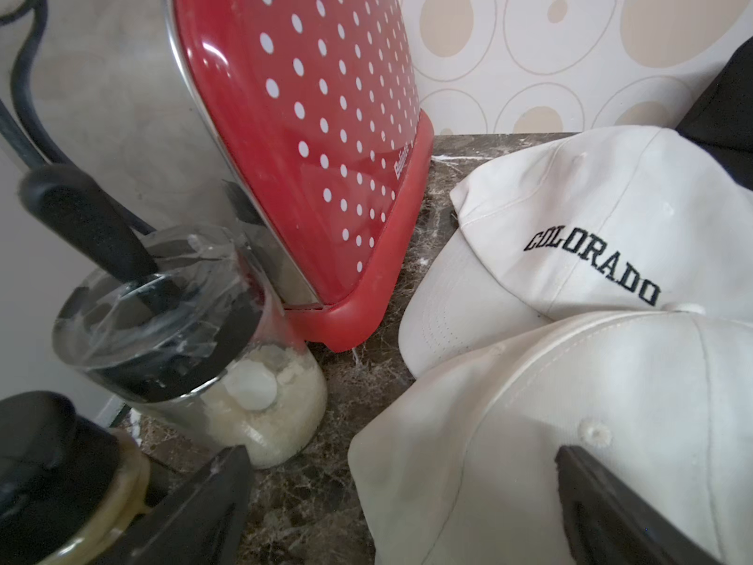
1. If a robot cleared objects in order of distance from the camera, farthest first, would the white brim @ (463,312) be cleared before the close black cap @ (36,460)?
Yes
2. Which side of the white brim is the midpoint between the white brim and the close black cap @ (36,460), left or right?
Left
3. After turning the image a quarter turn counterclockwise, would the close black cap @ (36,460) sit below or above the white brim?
Below
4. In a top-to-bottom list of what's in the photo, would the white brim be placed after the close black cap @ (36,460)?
No
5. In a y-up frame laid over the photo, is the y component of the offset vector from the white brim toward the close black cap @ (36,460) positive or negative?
Negative
